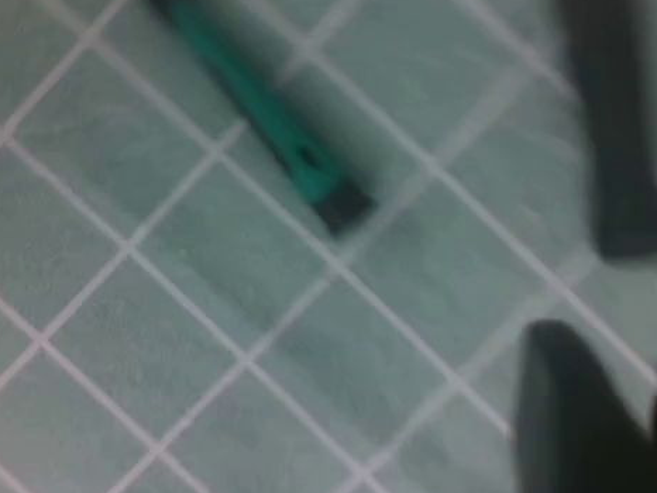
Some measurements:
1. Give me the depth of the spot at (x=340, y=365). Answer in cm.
around 25.6 cm
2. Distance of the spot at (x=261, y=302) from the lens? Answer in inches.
around 10.0 in
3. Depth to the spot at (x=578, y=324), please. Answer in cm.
around 25.1 cm
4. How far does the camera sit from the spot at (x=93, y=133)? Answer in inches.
around 9.7 in
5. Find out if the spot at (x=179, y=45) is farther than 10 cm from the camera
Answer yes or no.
yes
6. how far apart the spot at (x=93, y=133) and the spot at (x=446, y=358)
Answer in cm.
around 12.4 cm
